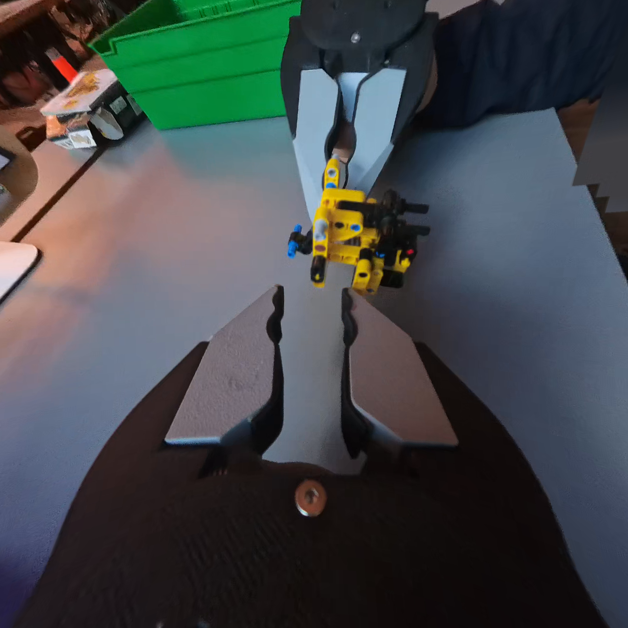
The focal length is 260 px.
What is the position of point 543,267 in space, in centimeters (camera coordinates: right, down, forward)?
(15.9, -3.3, 18.3)

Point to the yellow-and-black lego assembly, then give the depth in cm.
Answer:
(353,237), 14.6 cm

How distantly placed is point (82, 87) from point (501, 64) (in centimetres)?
57.0

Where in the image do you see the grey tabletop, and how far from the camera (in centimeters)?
(153, 271), 25.2 centimeters

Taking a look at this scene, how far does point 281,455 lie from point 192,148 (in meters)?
0.398

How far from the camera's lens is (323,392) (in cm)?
16.9

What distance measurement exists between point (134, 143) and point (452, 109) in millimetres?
436

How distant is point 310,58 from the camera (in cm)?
16.5

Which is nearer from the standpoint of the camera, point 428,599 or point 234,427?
point 428,599

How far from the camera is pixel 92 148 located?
42.0cm

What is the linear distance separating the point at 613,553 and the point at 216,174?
0.419 m

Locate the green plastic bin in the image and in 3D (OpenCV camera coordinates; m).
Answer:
(203, 68), at (-0.132, -0.294, 0.315)

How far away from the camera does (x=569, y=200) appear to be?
20.6cm

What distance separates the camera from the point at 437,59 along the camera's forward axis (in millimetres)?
237

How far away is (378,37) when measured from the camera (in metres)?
0.153

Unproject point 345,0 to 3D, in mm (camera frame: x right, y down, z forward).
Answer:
(18, -184, 155)

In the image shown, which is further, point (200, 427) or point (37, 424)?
point (37, 424)

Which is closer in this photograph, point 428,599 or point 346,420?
point 428,599

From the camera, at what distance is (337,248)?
0.143 metres

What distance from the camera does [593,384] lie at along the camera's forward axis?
0.144 meters

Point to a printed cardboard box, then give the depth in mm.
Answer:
(88, 108), 366 mm
